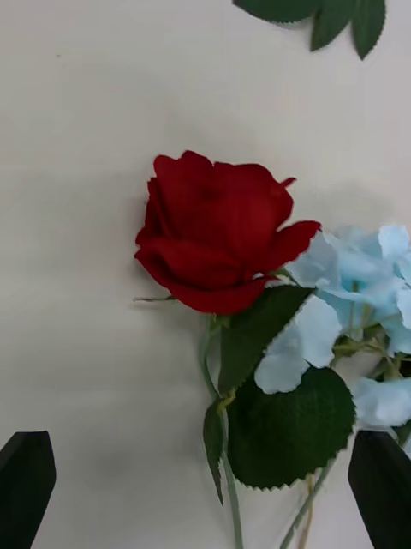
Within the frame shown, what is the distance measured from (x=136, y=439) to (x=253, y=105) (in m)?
0.222

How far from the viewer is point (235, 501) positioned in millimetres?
257

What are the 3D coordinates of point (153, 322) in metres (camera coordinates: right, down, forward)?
(-0.030, 0.028, 0.202)

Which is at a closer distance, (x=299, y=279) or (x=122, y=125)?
(x=122, y=125)

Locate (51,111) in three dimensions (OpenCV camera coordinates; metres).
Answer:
(-0.073, -0.078, 0.159)

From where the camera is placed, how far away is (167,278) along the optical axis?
182mm

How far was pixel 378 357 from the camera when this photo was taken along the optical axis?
31.8 cm

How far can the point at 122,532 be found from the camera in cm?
21.4

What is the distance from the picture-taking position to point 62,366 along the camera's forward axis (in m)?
0.180

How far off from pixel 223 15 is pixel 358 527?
472mm

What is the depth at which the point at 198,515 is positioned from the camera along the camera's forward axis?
0.795ft

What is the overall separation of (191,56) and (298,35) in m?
0.084

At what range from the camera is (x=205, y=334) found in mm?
220

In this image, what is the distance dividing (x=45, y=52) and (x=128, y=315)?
136mm

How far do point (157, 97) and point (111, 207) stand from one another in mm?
65

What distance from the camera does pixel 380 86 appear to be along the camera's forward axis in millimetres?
265

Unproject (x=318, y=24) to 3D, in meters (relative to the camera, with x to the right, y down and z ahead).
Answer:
(0.077, -0.168, 0.222)

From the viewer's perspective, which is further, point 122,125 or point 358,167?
point 358,167

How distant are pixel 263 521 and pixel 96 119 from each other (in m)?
0.322

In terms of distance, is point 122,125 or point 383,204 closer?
point 122,125

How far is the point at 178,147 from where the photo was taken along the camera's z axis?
19.3 centimetres
